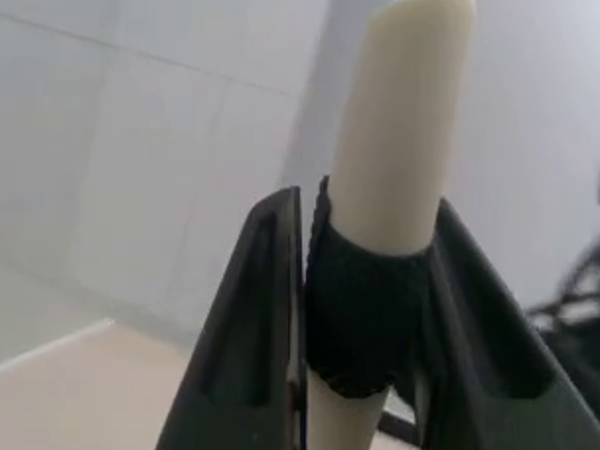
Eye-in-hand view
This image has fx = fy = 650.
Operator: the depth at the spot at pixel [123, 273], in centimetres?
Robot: It's roughly 96.4 centimetres from the lens.
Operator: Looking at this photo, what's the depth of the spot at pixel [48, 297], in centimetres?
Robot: Maybe 80.5 centimetres.
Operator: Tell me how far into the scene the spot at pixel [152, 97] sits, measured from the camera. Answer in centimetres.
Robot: Roughly 86.0 centimetres from the viewpoint.
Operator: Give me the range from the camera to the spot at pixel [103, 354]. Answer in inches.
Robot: 34.9 inches from the camera.
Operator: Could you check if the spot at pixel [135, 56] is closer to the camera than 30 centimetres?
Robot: no
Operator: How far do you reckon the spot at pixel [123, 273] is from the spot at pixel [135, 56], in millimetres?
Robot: Around 336 millimetres.
